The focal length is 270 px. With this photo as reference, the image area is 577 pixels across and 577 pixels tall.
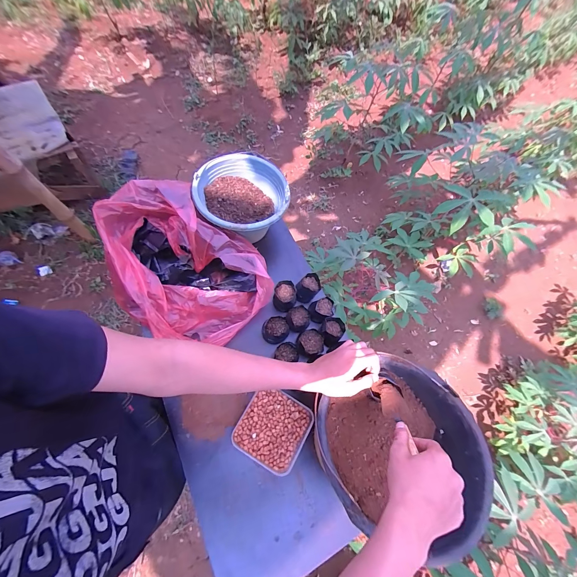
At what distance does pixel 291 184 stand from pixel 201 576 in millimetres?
2185

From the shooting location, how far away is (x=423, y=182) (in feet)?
5.538

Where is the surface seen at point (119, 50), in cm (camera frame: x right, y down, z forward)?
(-122.2, -172.4, 196.5)

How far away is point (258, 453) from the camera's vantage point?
601mm

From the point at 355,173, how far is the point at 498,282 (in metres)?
1.259

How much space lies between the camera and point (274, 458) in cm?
61.1

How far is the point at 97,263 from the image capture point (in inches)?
58.66

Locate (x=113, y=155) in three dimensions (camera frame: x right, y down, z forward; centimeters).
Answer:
(-113.4, -86.1, 175.8)

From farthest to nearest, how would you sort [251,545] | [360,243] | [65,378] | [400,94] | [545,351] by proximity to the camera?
[400,94] > [545,351] > [360,243] > [251,545] > [65,378]

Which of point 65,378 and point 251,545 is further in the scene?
point 251,545

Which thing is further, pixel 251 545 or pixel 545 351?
pixel 545 351

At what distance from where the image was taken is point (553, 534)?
1.221 m

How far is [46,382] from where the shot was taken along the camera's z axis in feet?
0.805

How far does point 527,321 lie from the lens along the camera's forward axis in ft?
5.824

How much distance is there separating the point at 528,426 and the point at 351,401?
3.808ft

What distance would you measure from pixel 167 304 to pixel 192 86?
86.16 inches

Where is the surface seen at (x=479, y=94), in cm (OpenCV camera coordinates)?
(141.5, -143.8, 200.4)

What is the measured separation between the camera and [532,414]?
1.246 m

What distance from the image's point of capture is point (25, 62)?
1.780 m

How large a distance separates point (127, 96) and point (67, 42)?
21.39 inches

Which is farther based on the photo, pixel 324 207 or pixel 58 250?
pixel 324 207

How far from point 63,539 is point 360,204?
2.063 meters

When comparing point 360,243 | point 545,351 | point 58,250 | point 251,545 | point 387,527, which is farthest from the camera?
point 545,351
